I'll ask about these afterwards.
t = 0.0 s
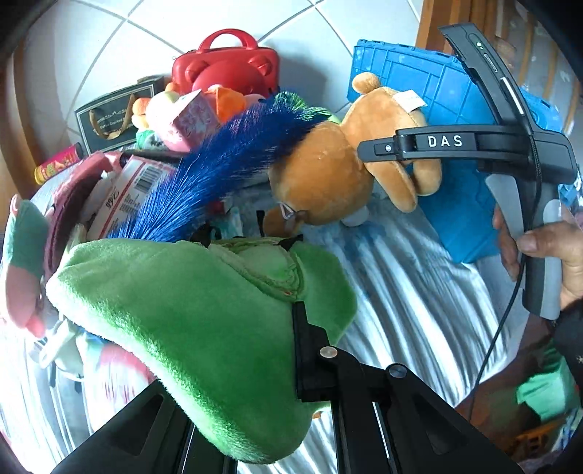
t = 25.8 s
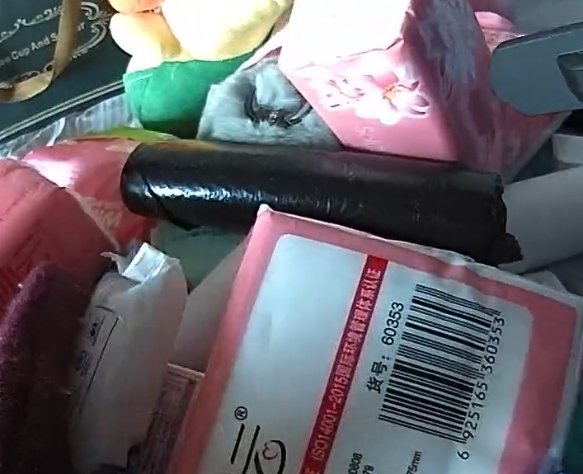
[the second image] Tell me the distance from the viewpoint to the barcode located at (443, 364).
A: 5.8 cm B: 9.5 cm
B
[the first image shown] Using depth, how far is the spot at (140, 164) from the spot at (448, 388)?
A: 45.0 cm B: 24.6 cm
A
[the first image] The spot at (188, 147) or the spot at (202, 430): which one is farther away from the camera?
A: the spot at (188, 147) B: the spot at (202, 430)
A
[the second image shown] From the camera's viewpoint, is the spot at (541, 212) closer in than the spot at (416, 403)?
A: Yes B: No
B
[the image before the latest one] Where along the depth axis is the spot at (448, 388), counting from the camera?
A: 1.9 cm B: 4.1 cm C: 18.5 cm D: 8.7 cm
C
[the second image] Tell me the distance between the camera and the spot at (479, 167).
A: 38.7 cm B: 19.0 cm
B
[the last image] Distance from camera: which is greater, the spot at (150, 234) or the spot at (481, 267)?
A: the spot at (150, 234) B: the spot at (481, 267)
A
